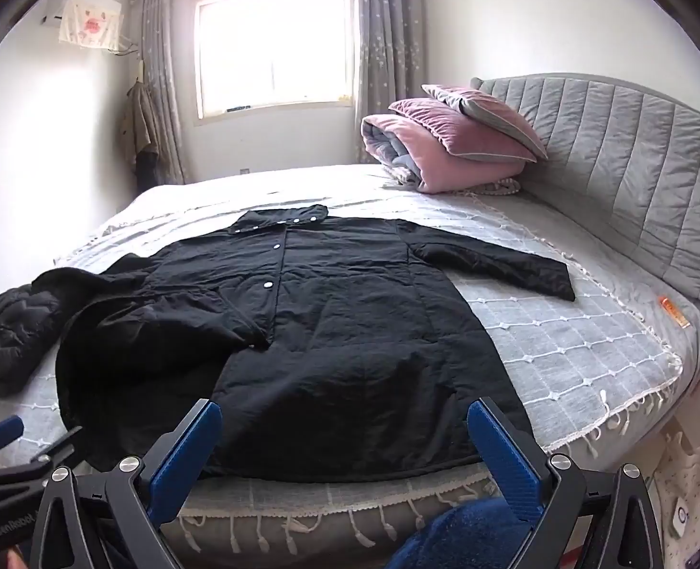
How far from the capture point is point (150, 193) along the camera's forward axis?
1.346 m

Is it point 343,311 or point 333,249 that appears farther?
point 333,249

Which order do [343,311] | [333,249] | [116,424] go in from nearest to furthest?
[116,424]
[343,311]
[333,249]

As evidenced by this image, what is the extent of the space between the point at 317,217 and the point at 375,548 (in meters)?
0.692

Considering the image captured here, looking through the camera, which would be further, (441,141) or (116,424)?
(441,141)

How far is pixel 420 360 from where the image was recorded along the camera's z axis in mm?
322

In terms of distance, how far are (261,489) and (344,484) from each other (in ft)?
0.247

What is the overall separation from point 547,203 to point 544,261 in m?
0.610

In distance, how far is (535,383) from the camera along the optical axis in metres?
0.306

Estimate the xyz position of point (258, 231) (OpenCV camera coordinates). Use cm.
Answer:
(-22.3, -13.4, 69.4)

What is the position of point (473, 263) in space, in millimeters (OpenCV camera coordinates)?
(234, -44, 526)

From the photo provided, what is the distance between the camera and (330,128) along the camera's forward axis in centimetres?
238.8

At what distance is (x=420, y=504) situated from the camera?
200 mm

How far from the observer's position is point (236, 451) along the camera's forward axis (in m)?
0.221

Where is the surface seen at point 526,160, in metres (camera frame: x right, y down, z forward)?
(0.694, -0.510, 0.945)

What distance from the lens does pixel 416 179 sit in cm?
108.5

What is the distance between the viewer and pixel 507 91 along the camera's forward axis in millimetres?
1132

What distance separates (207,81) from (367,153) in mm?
1632

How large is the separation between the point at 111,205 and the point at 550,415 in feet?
8.446

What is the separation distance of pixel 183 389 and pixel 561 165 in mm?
1301

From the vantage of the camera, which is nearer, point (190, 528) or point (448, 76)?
point (190, 528)

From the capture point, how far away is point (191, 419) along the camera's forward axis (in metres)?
0.084

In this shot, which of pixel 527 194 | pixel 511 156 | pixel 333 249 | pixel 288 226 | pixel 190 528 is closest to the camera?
pixel 190 528
